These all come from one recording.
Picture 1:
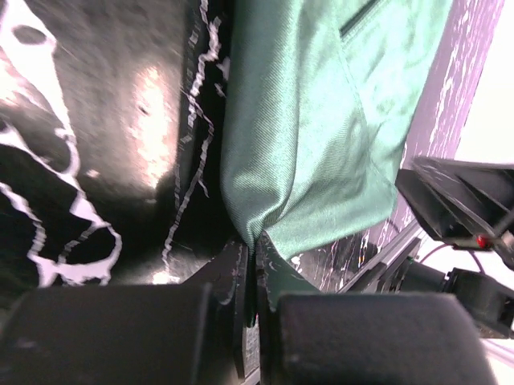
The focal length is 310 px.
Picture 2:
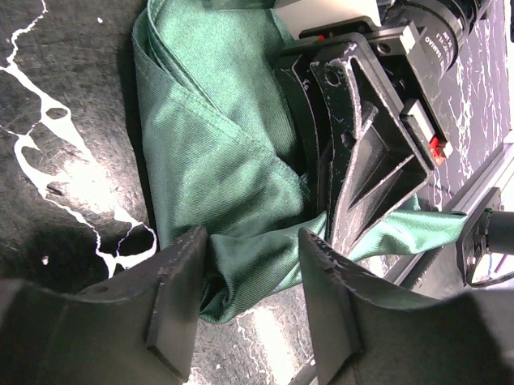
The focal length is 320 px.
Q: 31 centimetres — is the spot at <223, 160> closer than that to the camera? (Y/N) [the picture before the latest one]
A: Y
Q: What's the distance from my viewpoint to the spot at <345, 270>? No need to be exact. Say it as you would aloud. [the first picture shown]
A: Thirty-one centimetres
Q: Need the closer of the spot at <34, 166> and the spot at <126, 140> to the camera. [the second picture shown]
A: The spot at <34, 166>
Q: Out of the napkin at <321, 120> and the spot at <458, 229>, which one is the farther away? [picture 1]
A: The spot at <458, 229>
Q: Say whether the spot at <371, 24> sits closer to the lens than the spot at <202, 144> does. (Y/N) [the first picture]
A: N
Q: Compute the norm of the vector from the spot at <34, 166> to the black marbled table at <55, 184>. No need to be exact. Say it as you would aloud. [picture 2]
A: One centimetre
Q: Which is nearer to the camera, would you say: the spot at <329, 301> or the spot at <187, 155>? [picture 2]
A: The spot at <329, 301>
